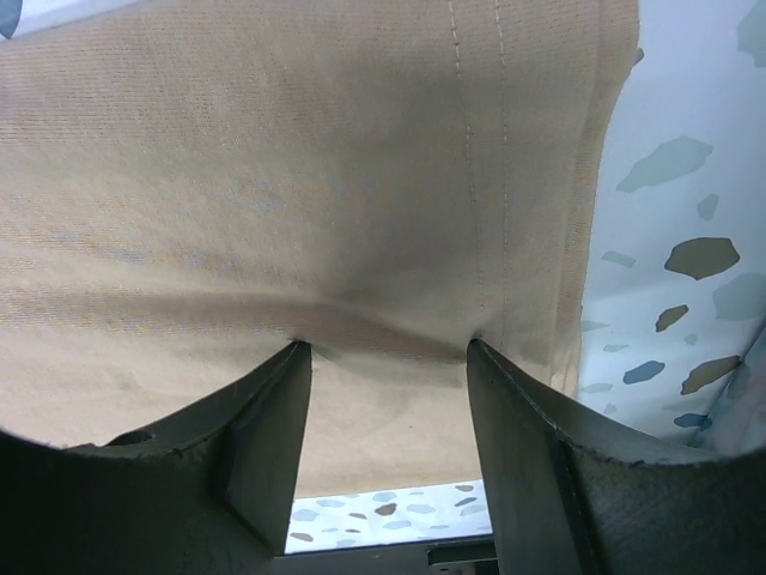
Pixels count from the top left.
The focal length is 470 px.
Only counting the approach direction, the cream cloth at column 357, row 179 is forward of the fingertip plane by ten millimetres.
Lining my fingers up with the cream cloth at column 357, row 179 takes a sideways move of seven millimetres to the left.
